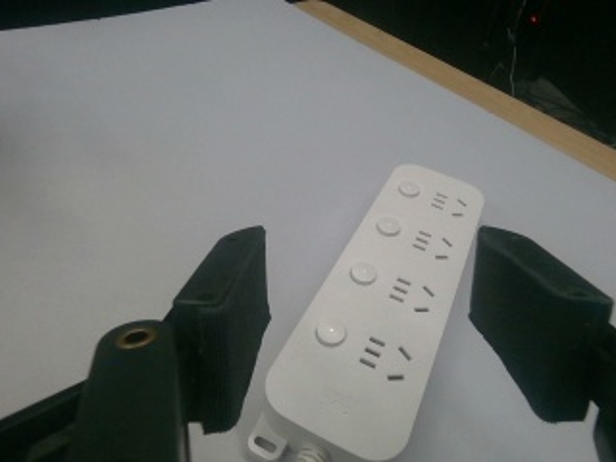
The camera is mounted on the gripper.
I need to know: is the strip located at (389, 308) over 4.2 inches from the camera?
yes
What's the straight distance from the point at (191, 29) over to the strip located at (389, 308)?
18.4 inches
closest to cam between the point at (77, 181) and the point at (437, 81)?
the point at (77, 181)
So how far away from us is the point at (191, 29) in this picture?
20.8 inches
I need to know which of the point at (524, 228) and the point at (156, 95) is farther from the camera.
the point at (156, 95)
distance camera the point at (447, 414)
8.4 inches
